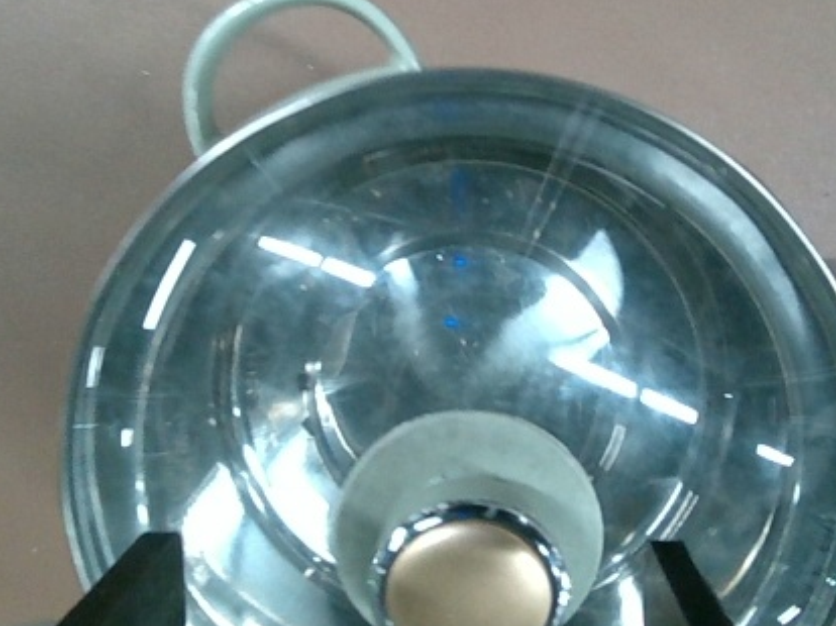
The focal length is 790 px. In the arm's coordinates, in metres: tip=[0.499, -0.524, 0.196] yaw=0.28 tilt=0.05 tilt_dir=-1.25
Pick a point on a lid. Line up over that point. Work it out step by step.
Lid: pixel (509, 245)
Going straight down, the gripper lands at: (416, 576)
Error right in the picture ≈ 0.028 m
Error up in the picture ≈ 0.060 m
Picture right, in the arm's axes = (cos(yaw), sin(yaw)) = (cos(0.28), sin(0.28)) = (0.961, 0.276)
Picture up, in the arm's axes = (-sin(yaw), cos(yaw)) = (-0.276, 0.961)
Move = error right · picture right + error up · picture up = 0.028 · (0.961, 0.276) + 0.060 · (-0.276, 0.961) = (0.010, 0.065) m
Target = tip + move = (0.499, -0.524) + (0.010, 0.065) = (0.509, -0.459) m
Length of the move = √(0.010² + 0.065²) = 0.066 m
Lined up to begin with (within 0.02 m)? 0.066 ≥ 0.02, so no
